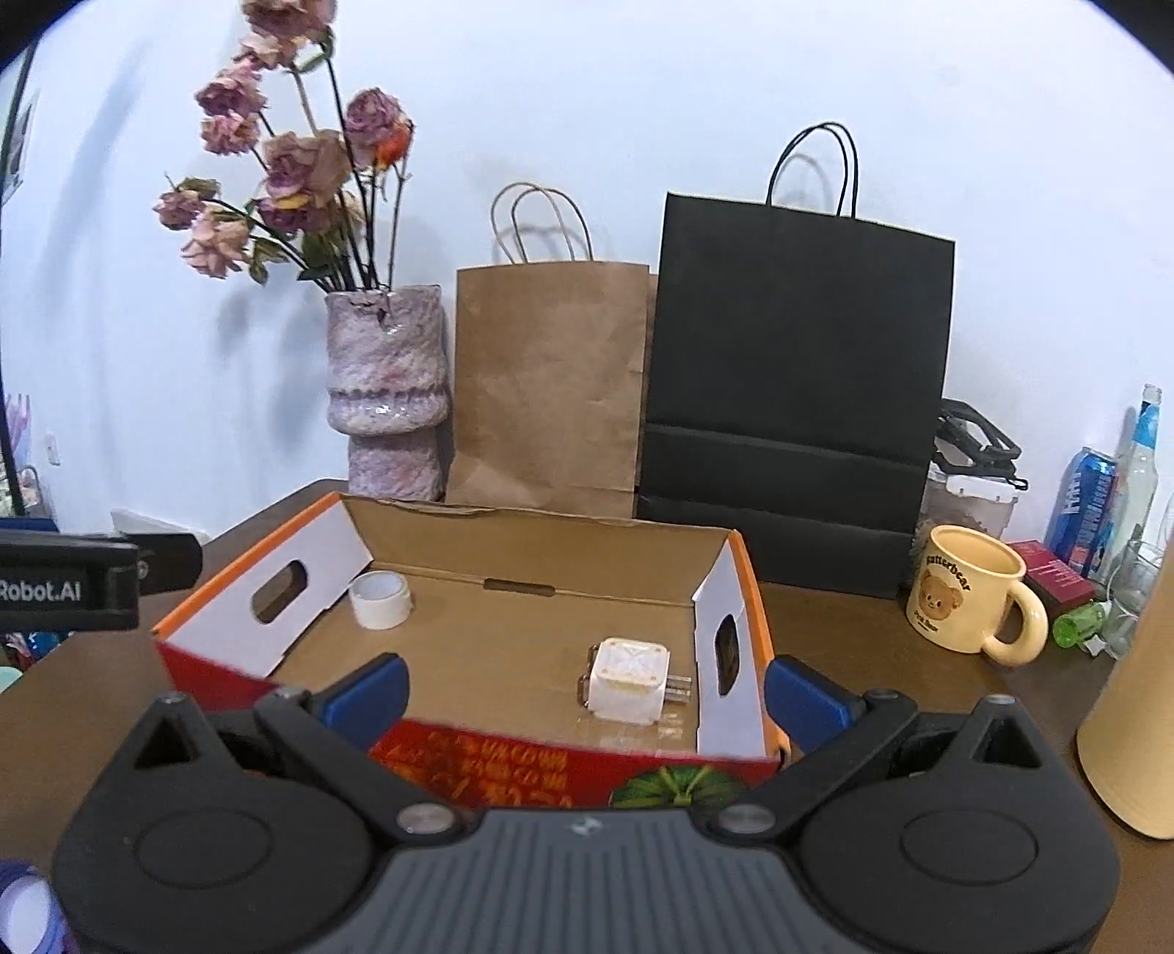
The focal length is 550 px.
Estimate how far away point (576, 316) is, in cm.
47.2
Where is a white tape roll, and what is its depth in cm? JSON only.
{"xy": [380, 599], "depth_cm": 35.9}
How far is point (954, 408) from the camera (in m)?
0.439
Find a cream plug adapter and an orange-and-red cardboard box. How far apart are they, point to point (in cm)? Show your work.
Cream plug adapter: at (629, 679), depth ≈ 29.1 cm
Orange-and-red cardboard box: at (748, 590), depth ≈ 31.4 cm
Difference across the image ≈ 8.6 cm
Depth difference = 31.4 - 29.1 = 2.3 cm
Distance = √(difference across the image² + depth difference²) = √(8.6² + 2.3²) = 8.9 cm
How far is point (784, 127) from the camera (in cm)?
39.9
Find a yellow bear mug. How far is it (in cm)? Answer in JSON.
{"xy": [962, 588], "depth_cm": 34.7}
